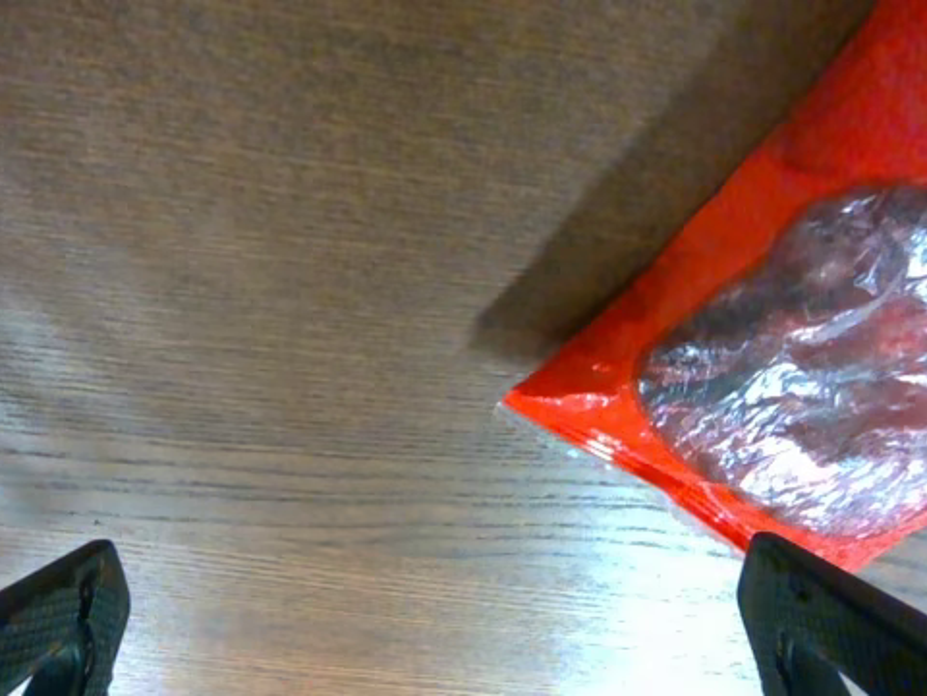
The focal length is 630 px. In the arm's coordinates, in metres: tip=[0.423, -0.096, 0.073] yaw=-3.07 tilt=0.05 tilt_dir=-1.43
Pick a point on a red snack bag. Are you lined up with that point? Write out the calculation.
Red snack bag: pixel (808, 377)
Where the gripper would land: (436, 354)
Error right in the picture ≈ 0.084 m
Error up in the picture ≈ 0.007 m (measured parallel to the ground, though from here the point appears below the landing spot)
Picture right, in the arm's axes = (cos(yaw), sin(yaw)) = (cos(-3.07), sin(-3.07)) = (-0.997, -0.072)
Picture up, in the arm's axes = (-sin(yaw), cos(yaw)) = (0.072, -0.997)
Move = error right × picture right + error up × picture up = 0.084 × (-0.997, -0.072) + 0.007 × (0.072, -0.997) = (-0.083, -0.013) m
Goal = tip + move = (0.423, -0.096) + (-0.083, -0.013) = (0.340, -0.109) m
Distance to move = √((-0.083)² + (-0.013)²) = 0.084 m
Lined up (within 0.02 m)? 0.084 ≥ 0.02, so no
